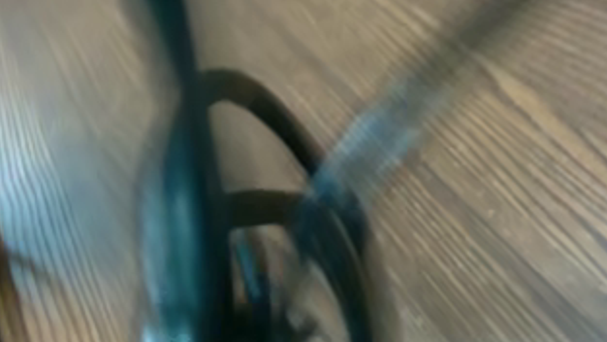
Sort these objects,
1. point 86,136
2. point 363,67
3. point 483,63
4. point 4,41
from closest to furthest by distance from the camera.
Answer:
point 483,63 → point 363,67 → point 86,136 → point 4,41

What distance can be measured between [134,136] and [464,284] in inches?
10.99

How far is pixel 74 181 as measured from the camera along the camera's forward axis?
0.482 meters

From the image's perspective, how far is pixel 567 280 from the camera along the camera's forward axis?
0.304 meters

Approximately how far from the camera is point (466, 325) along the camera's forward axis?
0.311 m

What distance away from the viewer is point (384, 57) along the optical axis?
428 millimetres

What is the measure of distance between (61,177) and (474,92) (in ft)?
1.043

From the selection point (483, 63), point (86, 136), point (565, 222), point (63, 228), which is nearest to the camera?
point (565, 222)

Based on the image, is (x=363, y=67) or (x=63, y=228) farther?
(x=63, y=228)

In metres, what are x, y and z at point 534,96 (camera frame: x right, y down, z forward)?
(0.132, -0.043, 0.366)

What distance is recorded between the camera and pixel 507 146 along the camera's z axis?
13.98 inches

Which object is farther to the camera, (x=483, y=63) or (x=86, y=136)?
(x=86, y=136)

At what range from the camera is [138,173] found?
459mm

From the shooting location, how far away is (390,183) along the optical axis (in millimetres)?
371

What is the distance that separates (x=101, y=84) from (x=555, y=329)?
0.408 metres

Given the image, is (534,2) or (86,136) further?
(86,136)

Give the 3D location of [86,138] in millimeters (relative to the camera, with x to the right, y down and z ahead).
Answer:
(-177, -26, 505)

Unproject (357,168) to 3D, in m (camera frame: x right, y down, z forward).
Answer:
(0.033, -0.002, 0.386)

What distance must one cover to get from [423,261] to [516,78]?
12.6 cm

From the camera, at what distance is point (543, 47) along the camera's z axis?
0.382 m

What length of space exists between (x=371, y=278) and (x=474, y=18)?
0.618 ft

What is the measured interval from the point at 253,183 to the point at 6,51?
0.372 meters

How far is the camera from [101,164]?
1.578ft
